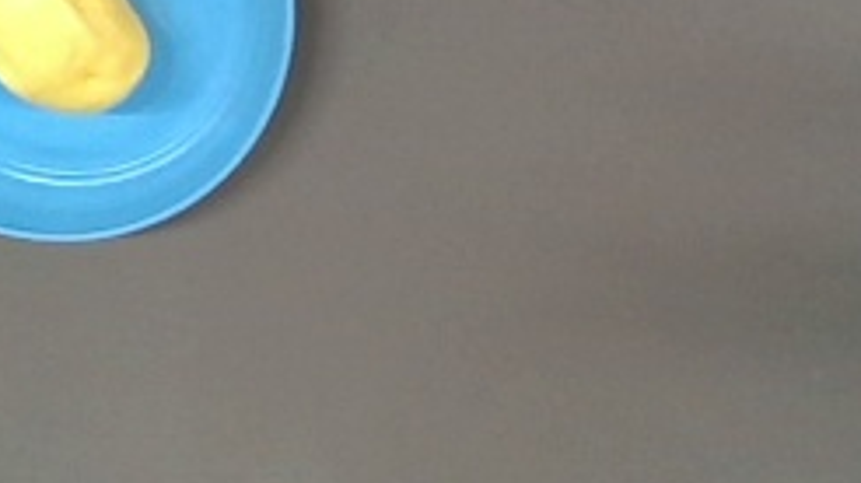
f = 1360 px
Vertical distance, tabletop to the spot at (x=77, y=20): 5cm
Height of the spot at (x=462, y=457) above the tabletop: 0cm
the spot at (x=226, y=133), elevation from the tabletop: 2cm
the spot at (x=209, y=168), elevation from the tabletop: 2cm
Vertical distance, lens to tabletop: 56cm
